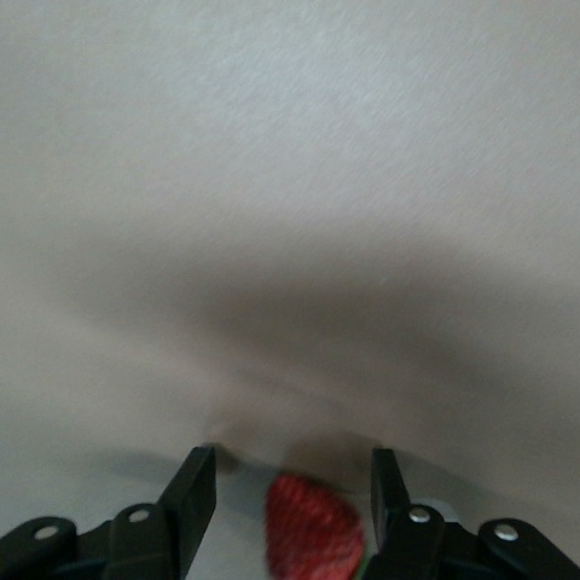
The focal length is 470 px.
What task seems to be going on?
Picking up or placing a strawberry.
The gripper needs to line up with the blurred red strawberry at (x=312, y=533); what side-to-side move does that take? Answer in a sentence.
The side-to-side move that centers the gripper on the blurred red strawberry at (x=312, y=533) is 0.8 centimetres right.
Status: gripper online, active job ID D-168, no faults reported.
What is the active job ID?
D-168
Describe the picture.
Two black gripper fingers are on either side of a red strawberry over a plain pale surface with soft shadows.
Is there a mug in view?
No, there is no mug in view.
